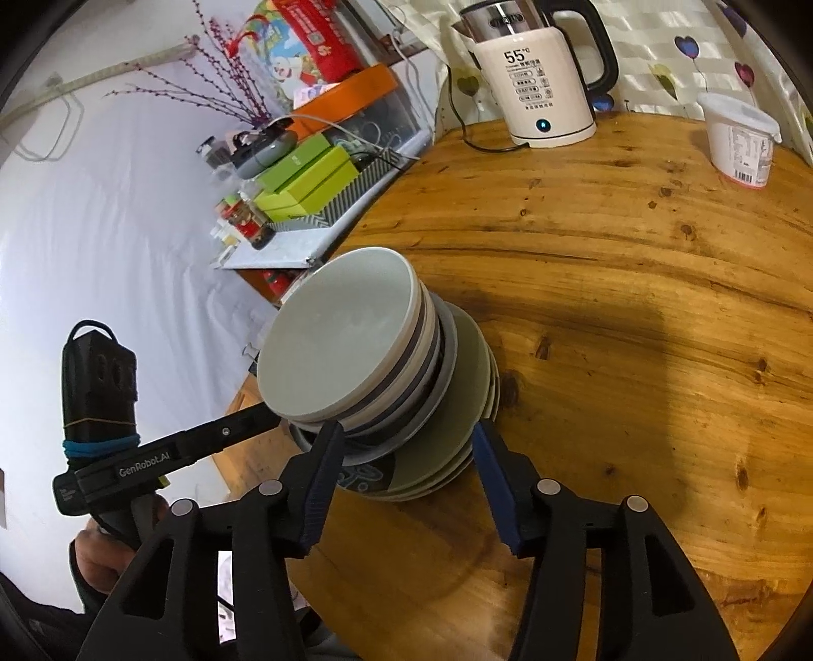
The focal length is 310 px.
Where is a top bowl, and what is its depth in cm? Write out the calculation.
Location: (345, 327)
Opposite edges: (272, 409), (405, 259)
Apparent span = sqrt((405 - 272)**2 + (409 - 259)**2) = 200 px
Real span ~ 10.6 cm
Distance = focal length * real span / apparent span = 310 * 10.6 / 200 = 16.4 cm
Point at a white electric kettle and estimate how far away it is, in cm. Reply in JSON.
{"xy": [543, 113], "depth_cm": 30.5}
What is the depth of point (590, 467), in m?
0.146
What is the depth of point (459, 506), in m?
0.173
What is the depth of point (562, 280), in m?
0.223
